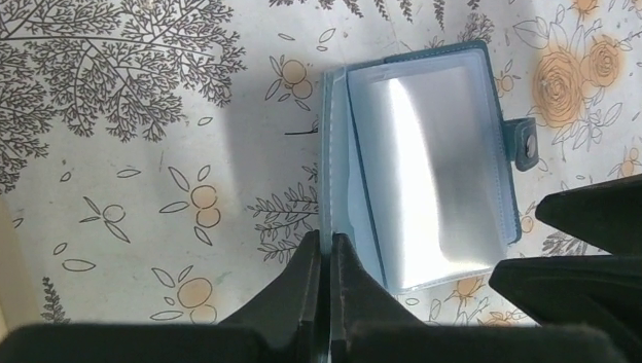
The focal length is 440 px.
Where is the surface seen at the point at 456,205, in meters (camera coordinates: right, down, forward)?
(0.059, 0.010, 0.191)

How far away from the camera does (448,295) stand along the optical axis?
0.216 metres

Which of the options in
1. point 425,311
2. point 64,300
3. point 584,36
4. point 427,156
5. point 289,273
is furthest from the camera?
point 584,36

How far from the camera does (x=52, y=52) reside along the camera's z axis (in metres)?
0.147

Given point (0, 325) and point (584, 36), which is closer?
point (0, 325)

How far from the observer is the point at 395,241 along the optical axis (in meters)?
0.186

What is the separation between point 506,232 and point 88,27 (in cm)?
18.6

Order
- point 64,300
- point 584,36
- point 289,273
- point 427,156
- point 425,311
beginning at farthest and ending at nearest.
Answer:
point 584,36 → point 425,311 → point 427,156 → point 64,300 → point 289,273

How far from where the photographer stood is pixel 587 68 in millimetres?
246

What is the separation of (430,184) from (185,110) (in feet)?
0.337

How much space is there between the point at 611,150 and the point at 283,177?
206 millimetres

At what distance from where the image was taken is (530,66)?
229 millimetres

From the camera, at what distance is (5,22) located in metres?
0.142

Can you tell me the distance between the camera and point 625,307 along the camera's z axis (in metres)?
0.128

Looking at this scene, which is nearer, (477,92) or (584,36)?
(477,92)

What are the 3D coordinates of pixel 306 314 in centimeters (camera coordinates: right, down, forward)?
(-0.3, 2.4, 8.1)

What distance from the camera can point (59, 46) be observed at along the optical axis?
0.485 ft

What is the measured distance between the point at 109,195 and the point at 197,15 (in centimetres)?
7.2

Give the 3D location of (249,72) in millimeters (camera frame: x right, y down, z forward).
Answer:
(-28, -42, 173)

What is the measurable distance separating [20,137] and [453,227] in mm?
165

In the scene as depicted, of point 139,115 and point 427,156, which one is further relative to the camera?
point 427,156

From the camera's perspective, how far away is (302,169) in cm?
18.3

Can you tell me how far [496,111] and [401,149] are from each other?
4.9 centimetres
